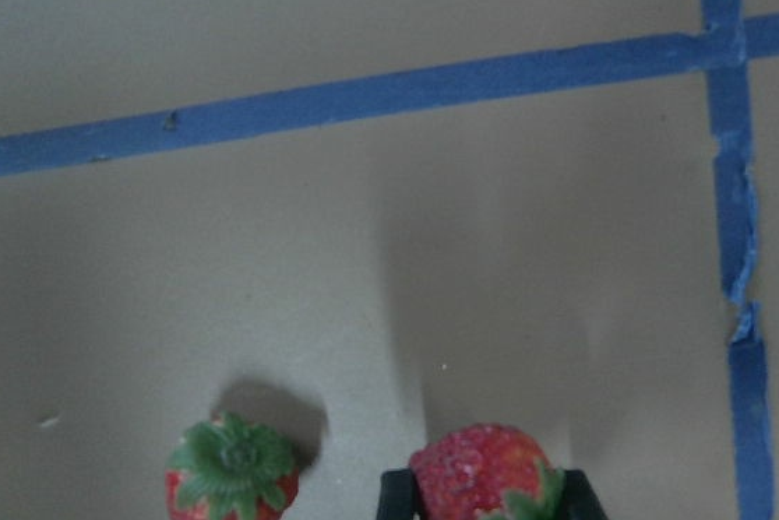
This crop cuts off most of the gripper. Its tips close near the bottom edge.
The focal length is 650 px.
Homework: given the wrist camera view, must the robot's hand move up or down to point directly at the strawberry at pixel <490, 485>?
up
